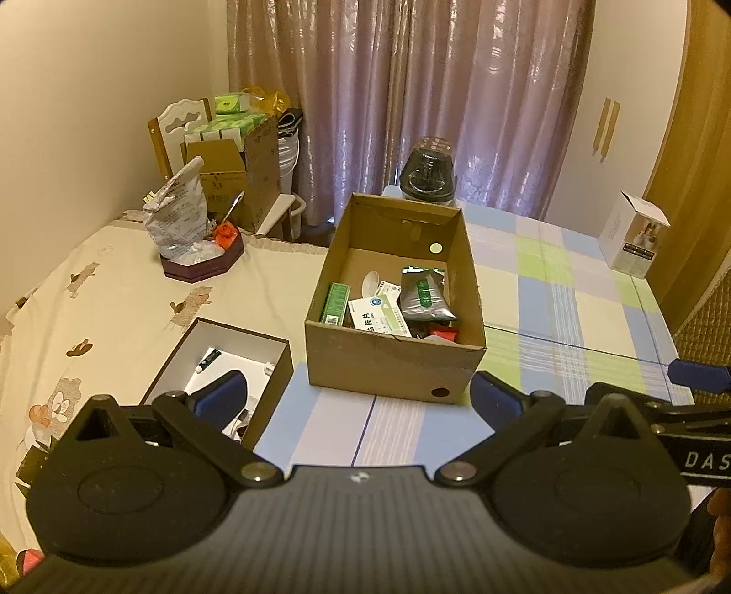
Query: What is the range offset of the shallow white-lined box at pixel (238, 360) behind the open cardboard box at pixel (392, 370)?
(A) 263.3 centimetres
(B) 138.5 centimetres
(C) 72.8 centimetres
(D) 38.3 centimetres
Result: (D)
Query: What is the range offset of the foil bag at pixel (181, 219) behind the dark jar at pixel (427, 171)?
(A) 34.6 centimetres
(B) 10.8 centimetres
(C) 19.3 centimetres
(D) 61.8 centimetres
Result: (A)
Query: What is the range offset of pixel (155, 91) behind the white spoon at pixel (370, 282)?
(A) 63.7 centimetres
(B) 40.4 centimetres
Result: (A)
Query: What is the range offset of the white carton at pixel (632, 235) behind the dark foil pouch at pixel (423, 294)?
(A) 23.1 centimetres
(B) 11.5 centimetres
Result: (B)
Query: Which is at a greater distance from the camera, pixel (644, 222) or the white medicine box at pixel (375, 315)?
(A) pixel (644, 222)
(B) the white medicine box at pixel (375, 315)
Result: (A)
